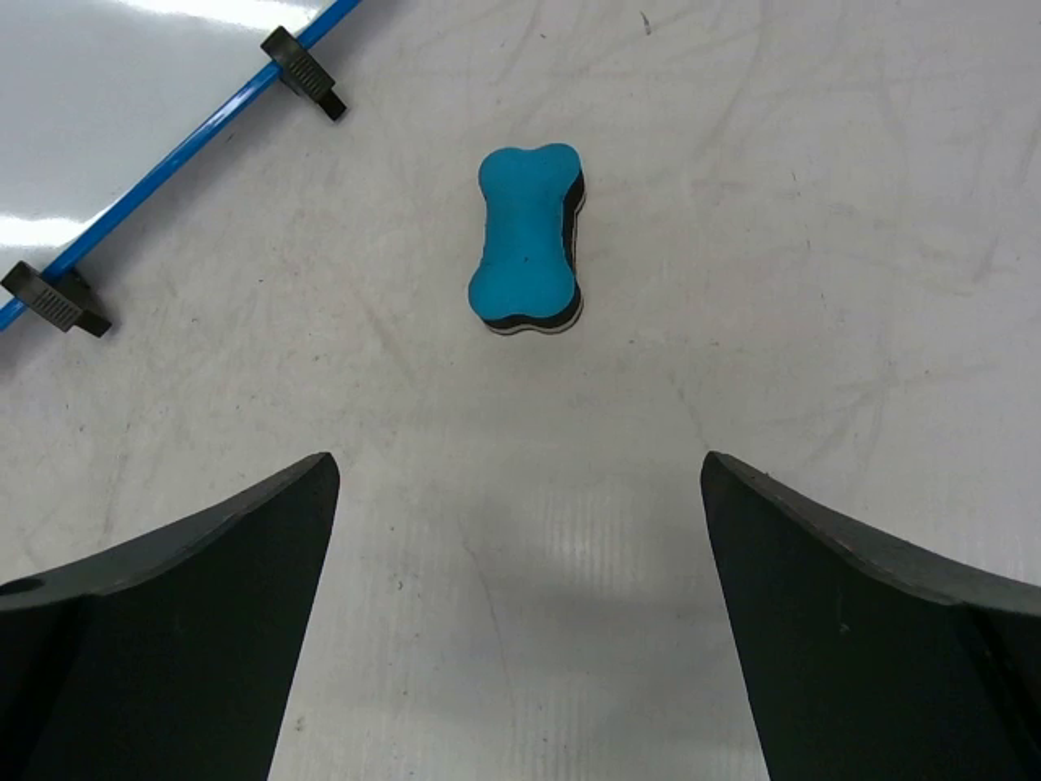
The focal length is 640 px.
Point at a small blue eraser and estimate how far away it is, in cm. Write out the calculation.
Pixel: (526, 280)
Endpoints: (524, 330), (529, 152)
Size in the image = √((529 - 524)² + (330 - 152)²) = 178 px
Real size ≈ 7.0 cm
Depth = focal length · real size / size in the image = 640 · 7.0 / 178 = 25.2 cm
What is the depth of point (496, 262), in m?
0.240
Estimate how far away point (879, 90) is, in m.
0.244
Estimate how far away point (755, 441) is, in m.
0.218
